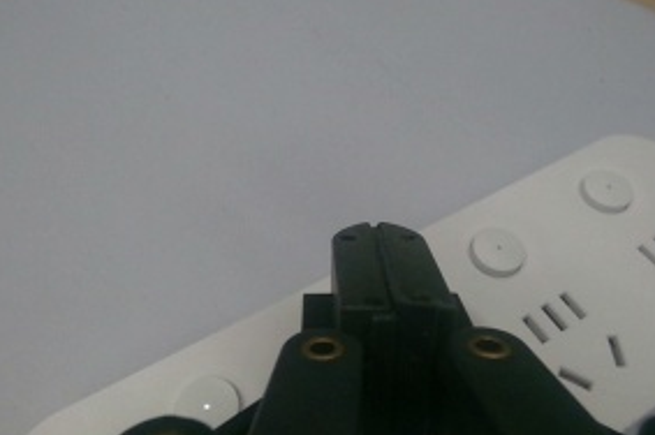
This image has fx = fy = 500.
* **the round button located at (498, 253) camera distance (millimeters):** 129
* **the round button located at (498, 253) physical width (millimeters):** 14
